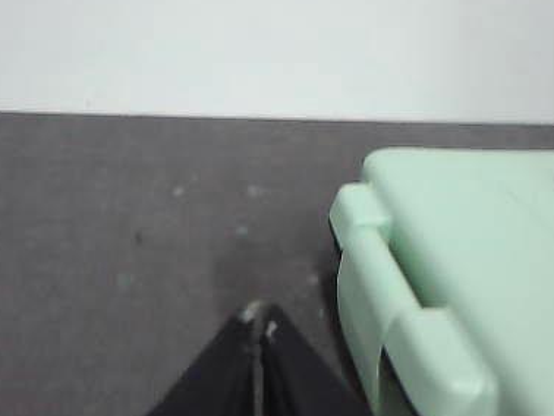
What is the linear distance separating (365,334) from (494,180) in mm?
135

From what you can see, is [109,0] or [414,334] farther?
[109,0]

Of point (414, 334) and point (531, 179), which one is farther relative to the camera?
point (531, 179)

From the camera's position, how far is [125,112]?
720 millimetres

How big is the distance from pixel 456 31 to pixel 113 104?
0.39m

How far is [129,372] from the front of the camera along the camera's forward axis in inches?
13.77

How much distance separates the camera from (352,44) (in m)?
0.72

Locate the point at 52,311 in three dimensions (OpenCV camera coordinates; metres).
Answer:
(-0.132, 0.060, 0.391)

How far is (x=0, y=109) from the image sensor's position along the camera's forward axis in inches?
27.59

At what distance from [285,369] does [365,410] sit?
0.01 meters

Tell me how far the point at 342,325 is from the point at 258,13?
1.386 feet

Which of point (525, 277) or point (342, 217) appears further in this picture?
point (342, 217)

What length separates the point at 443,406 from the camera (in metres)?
0.25

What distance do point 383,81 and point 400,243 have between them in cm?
44.4

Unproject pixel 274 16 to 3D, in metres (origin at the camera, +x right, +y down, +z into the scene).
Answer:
(-0.002, -0.204, 0.698)

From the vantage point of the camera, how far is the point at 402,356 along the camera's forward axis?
0.896 ft

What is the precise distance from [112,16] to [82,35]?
3.7cm

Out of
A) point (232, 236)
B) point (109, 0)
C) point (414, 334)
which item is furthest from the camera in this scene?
point (109, 0)

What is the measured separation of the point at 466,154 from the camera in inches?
16.85

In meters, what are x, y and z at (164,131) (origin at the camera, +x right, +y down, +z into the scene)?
(-0.116, -0.080, 0.681)

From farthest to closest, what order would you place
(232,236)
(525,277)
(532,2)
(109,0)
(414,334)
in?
(532,2) → (109,0) → (232,236) → (525,277) → (414,334)

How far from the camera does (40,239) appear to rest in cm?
46.4

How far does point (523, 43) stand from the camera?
2.460 feet
